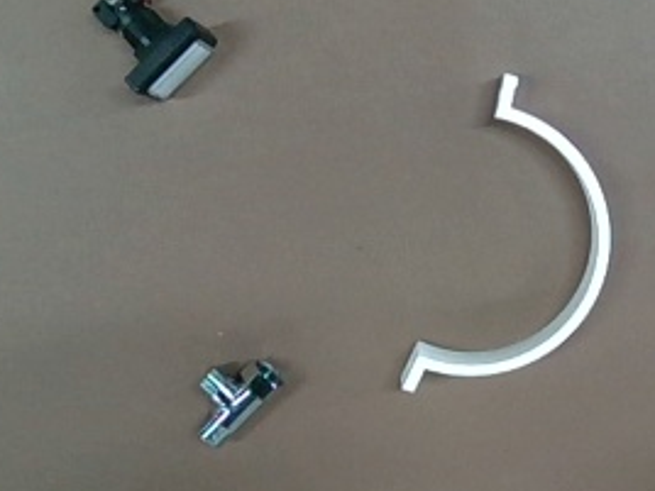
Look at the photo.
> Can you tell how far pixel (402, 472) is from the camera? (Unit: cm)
58.4 centimetres
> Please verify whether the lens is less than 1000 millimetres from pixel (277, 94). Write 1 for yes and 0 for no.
1
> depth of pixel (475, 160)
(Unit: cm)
55.4 centimetres
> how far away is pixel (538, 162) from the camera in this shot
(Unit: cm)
55.0 centimetres
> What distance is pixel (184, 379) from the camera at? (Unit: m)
0.588 metres
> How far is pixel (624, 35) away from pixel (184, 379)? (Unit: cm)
33.3 centimetres
